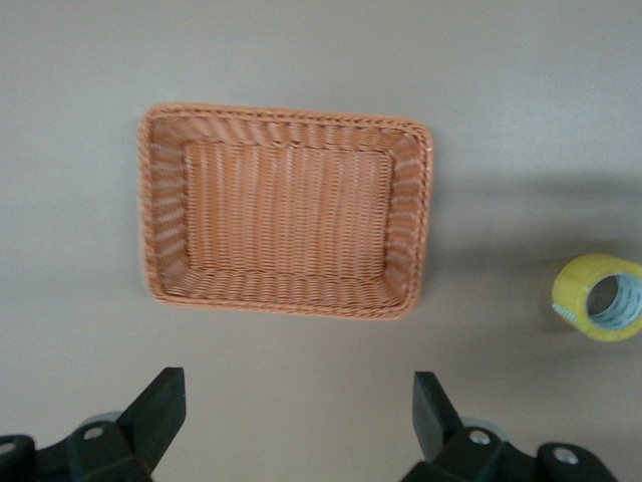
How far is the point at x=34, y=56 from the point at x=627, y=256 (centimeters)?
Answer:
83.5
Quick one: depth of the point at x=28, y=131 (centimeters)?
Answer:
50.6
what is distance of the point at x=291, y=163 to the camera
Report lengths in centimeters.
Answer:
51.1
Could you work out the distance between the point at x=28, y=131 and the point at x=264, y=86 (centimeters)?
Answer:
31.6
